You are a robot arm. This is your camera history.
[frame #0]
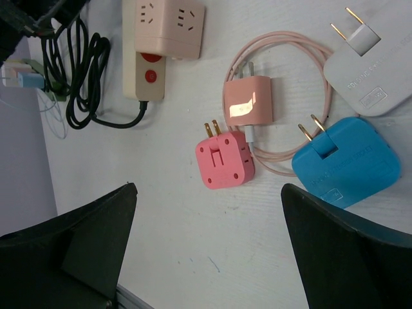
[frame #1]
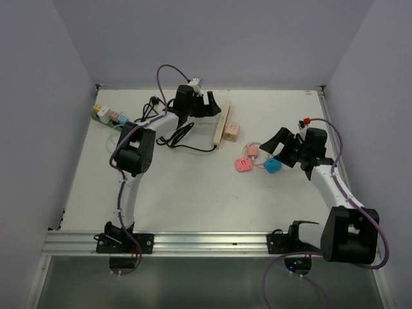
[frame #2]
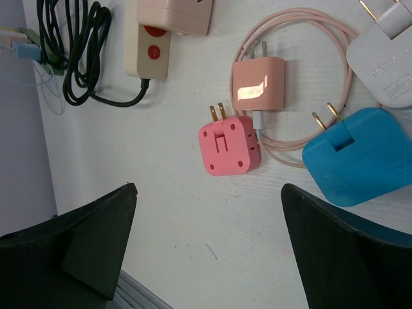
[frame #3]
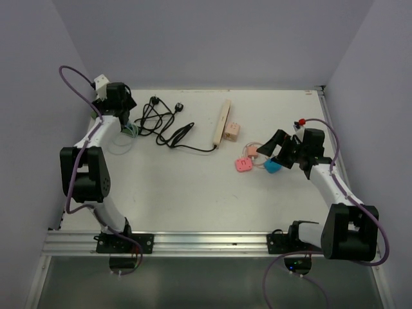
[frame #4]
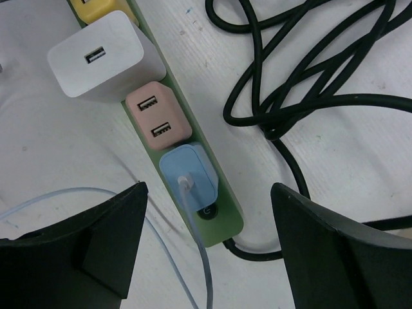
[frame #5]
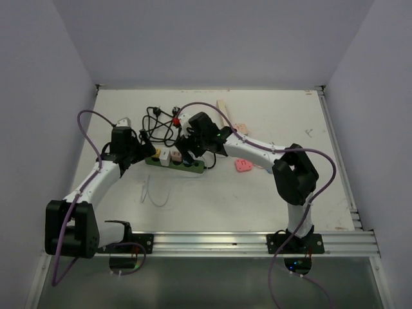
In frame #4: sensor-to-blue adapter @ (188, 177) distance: 16.2 centimeters.
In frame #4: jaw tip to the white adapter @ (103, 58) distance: 9.7 centimeters.
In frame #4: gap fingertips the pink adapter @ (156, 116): 5.5 centimeters.
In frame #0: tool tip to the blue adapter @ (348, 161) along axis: 3.4 centimeters.
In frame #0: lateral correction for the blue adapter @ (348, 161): 10.1 centimeters right.
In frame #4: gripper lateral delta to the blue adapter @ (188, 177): 1.3 centimeters left.
